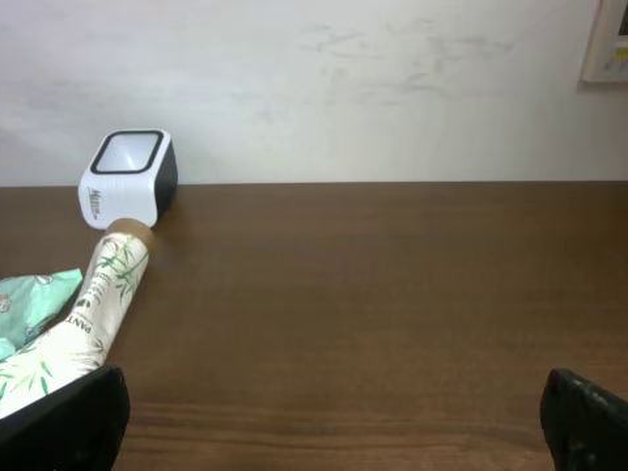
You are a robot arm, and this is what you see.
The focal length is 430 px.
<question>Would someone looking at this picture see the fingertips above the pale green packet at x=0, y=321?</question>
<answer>no</answer>
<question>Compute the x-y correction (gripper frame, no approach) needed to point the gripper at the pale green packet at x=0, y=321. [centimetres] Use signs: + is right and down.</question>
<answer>-24.5, 11.5</answer>
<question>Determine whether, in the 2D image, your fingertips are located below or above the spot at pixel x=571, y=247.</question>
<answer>below</answer>
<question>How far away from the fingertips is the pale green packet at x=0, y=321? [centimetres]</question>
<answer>32.6</answer>
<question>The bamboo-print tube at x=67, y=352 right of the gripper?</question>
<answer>no</answer>
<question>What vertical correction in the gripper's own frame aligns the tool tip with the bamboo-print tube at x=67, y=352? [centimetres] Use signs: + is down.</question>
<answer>12.3</answer>
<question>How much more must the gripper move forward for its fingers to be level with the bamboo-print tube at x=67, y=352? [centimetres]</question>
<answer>15.6</answer>
